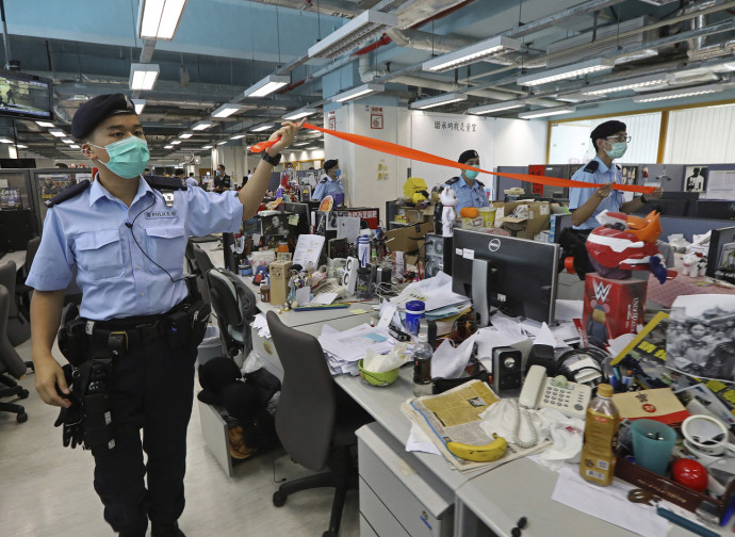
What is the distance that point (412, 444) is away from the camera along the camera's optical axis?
125 centimetres

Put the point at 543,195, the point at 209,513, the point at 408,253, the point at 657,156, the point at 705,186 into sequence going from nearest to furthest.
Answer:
the point at 209,513 < the point at 408,253 < the point at 705,186 < the point at 543,195 < the point at 657,156

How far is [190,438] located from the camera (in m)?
2.66

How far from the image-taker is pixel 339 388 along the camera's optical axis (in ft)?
6.80

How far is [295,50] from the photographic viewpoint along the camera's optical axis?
7492 mm

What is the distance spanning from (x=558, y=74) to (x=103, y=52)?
8205 mm

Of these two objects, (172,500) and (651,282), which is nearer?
(172,500)

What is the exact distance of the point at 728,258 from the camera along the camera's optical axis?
2609 mm

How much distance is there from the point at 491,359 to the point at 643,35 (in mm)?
6014

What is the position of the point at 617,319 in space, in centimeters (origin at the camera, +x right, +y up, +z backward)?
(93, -19, -161)

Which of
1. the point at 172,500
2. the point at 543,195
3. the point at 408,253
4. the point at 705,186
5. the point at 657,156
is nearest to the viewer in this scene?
the point at 172,500

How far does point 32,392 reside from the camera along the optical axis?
3266 millimetres

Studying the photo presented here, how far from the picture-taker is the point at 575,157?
1297 cm

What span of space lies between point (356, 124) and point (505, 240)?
754 centimetres

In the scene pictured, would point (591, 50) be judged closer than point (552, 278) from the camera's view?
No

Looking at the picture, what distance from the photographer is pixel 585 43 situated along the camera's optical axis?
5.72 m

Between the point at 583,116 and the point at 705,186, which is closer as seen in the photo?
the point at 705,186

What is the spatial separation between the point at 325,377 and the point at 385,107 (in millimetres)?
8652

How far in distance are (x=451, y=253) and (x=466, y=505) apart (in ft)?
5.38

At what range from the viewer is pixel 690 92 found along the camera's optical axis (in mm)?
7957

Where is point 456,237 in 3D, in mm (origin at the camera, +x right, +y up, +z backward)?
(478, 169, -2324)

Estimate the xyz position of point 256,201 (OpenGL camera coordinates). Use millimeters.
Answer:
(-484, 289, -1881)

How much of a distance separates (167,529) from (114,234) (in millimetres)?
1222
